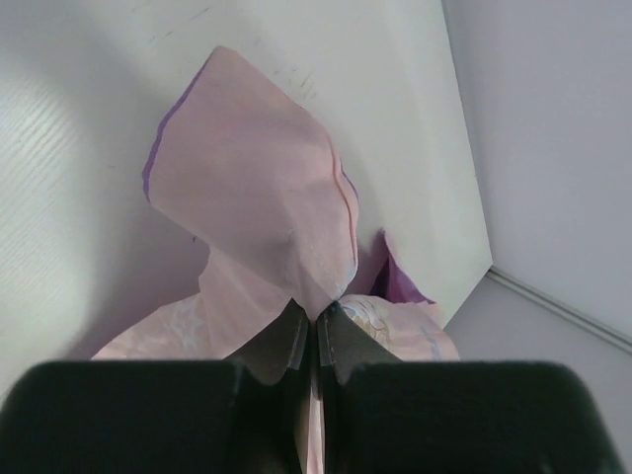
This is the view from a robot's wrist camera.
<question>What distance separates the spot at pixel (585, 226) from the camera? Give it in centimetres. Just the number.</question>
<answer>70.4</answer>
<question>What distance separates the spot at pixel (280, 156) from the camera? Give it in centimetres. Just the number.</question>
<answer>14.1</answer>
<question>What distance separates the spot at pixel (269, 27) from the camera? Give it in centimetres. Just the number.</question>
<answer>36.1</answer>
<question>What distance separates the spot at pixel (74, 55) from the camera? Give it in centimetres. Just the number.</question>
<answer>28.1</answer>
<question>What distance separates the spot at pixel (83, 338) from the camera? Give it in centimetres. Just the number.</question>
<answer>38.1</answer>
